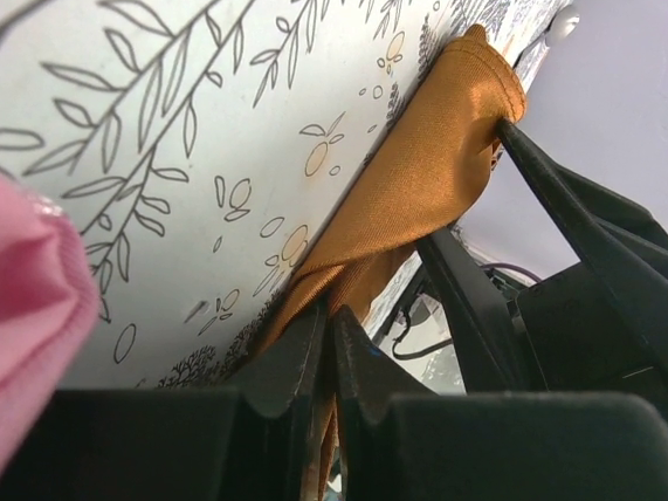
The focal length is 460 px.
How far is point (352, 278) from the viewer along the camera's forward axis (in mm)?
142

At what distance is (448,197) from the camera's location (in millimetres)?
146

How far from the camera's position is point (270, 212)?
0.307ft

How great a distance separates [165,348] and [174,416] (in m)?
0.054

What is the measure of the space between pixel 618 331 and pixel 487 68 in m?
0.102

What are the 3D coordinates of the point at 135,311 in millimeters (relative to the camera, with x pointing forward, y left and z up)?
(69, 30, -9)

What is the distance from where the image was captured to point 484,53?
0.474 ft

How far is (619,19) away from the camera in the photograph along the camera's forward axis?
535mm

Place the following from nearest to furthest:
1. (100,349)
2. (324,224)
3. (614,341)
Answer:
(100,349), (324,224), (614,341)

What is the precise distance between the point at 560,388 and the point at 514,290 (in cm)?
36.9

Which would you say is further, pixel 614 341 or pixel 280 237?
pixel 614 341

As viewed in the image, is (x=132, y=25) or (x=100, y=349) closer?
(x=132, y=25)

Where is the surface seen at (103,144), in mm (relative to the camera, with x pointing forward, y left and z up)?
(48, 24, 11)

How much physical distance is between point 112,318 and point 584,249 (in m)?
0.125

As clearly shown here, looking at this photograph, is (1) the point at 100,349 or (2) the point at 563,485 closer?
(2) the point at 563,485

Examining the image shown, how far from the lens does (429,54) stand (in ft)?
0.439

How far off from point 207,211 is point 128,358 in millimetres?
27

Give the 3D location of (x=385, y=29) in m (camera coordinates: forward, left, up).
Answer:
(0.097, -0.011, 0.047)

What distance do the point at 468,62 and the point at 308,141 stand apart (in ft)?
0.256

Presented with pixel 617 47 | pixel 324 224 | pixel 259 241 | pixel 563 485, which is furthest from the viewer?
pixel 617 47

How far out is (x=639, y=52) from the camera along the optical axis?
54.6cm

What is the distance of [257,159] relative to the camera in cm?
7.8

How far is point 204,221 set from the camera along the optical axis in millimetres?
73
